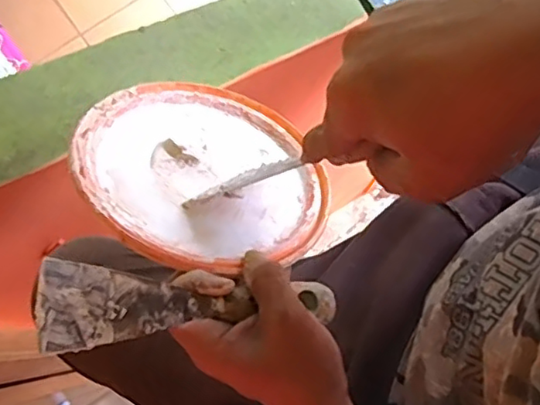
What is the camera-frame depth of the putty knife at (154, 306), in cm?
33.7
